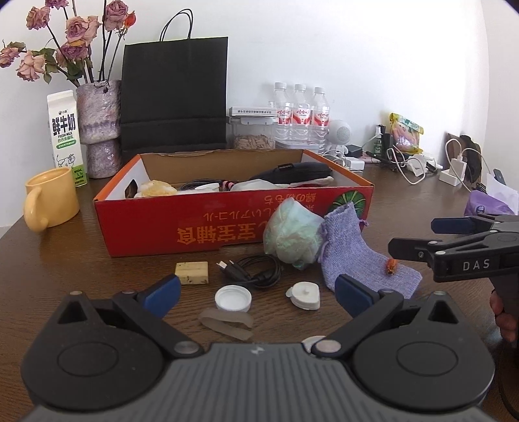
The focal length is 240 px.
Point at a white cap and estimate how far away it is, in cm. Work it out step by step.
Location: (231, 298)
Opposite edges: (214, 297), (251, 299)
Size in the image = √((251 − 214)² + (299 − 297)²) = 37 px
Real size ≈ 3.0 cm
Distance from the camera = focal length × real size / size in the image = 240 × 3.0 / 37 = 19.5 cm
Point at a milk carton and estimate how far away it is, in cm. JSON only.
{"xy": [62, 130], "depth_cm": 37.5}
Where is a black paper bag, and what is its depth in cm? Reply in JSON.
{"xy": [174, 85], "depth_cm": 46.8}
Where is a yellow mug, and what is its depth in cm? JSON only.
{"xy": [51, 204], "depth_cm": 27.4}
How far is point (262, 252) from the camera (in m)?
0.262
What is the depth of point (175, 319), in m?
0.176
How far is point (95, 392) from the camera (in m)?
0.034
